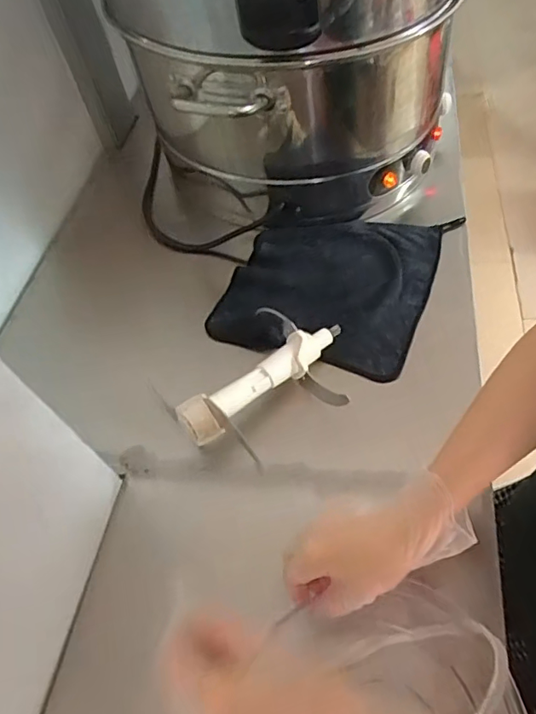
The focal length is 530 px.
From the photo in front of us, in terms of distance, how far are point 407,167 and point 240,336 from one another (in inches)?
15.17

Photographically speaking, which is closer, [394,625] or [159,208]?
[394,625]

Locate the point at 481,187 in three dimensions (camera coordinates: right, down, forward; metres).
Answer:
(0.859, -0.683, 1.987)

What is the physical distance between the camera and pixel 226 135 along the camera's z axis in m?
1.01

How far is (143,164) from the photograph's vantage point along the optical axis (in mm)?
1071

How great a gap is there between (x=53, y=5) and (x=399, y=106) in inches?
21.08

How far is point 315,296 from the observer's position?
73.8 cm

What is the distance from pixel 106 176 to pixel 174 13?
16.63 inches

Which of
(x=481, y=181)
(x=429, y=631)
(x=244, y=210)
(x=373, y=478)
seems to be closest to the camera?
(x=429, y=631)

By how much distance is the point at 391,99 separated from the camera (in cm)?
69.7

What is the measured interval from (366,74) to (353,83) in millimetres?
22

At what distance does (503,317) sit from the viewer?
1.55 metres

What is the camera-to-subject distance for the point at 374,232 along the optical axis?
0.79 metres

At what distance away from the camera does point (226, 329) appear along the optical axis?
29.40 inches

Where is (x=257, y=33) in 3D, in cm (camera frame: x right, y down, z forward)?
(-1.2, -36.1, 56.4)

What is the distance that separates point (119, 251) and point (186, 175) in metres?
0.18

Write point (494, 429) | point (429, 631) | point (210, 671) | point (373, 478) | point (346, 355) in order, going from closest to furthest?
point (210, 671)
point (494, 429)
point (429, 631)
point (373, 478)
point (346, 355)

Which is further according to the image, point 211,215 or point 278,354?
point 211,215

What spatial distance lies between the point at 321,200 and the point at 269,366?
0.938ft

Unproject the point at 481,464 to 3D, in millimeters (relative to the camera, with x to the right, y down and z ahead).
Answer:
(169, 85, 409)

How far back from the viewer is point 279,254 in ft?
2.58

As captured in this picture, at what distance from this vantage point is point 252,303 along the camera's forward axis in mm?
750

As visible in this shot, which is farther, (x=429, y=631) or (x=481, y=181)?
(x=481, y=181)
